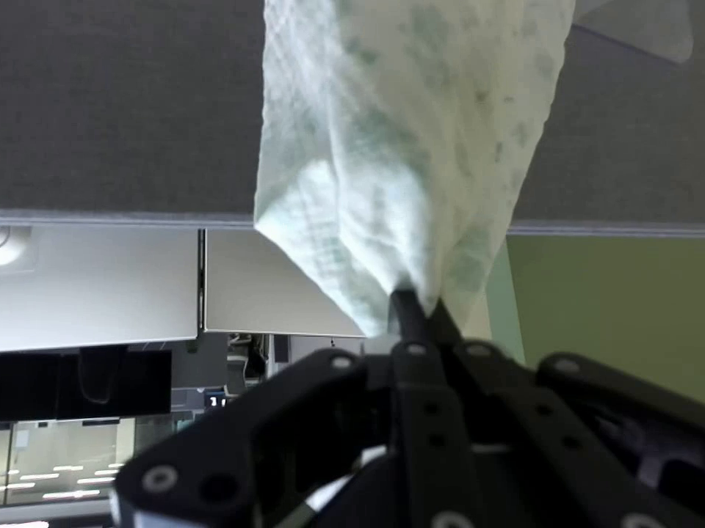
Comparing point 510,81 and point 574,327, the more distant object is point 574,327.
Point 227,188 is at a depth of 58.7 centimetres.
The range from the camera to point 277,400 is 10.5 centimetres.
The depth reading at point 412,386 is 10.6 centimetres.
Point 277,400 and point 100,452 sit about 497.7 centimetres from each other.
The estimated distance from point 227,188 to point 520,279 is 116.2 centimetres.
